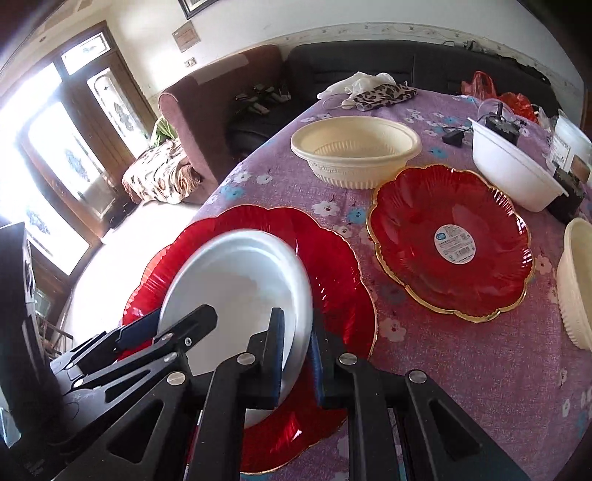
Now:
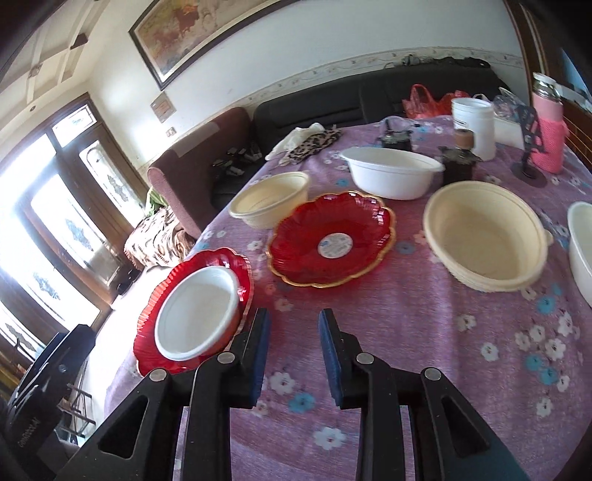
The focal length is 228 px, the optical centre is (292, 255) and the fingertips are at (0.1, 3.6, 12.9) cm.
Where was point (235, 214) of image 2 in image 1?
[302, 152]
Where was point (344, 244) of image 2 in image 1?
[466, 245]
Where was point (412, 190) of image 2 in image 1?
[537, 201]
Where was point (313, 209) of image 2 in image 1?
[426, 181]
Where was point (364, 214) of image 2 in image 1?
[492, 211]
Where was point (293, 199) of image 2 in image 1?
[402, 158]
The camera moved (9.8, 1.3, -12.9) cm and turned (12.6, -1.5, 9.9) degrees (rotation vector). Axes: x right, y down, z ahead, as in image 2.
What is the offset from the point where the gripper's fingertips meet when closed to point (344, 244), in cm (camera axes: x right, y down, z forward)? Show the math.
Same point in image 1: (466, 245)
Lens distortion: too large to triangulate
Depth by eye ~ 28.9 cm
Right of the camera = (x - centre x) * depth / focal length = (344 - 292) * 28.9 / 228 = 6.6 cm
Down from the camera = (y - centre y) * depth / focal length = (244 - 255) * 28.9 / 228 = -1.4 cm
Offset = (right, down, depth) - fingertips = (6.6, -1.4, 28.9) - (0.1, 3.6, 12.9) = (6.5, -5.0, 16.0) cm
Between the fingers? no
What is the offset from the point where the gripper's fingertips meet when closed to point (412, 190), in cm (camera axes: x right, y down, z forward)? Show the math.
Same point in image 1: (537, 201)
Lens distortion: too large to triangulate
Depth by eye ~ 25.3 cm
Right of the camera ~ 15.3 cm
Down from the camera ~ -8.2 cm
Offset = (right, down, depth) - fingertips = (15.3, -8.2, 25.3) - (0.1, 3.6, 12.9) = (15.2, -11.8, 12.4) cm
Between the fingers? no
